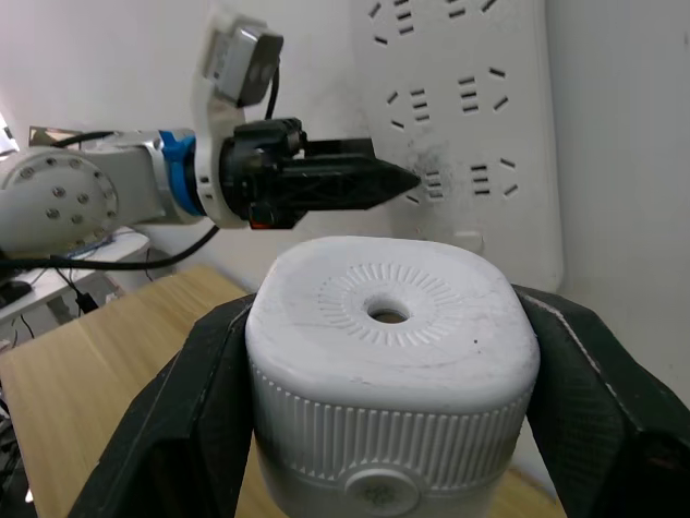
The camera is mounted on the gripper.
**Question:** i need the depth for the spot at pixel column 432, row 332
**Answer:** 3.1 inches

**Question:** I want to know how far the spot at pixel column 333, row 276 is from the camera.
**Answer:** 3.7 inches

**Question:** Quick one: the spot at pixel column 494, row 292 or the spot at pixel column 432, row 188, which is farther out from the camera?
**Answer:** the spot at pixel column 432, row 188

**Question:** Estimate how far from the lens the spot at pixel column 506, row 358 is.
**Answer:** 2.8 inches

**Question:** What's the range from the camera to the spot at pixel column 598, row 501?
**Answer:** 2.4 inches

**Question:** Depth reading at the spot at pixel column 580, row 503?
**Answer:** 2.6 inches

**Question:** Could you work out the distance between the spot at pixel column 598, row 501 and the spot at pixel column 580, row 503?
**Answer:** 0.2 inches

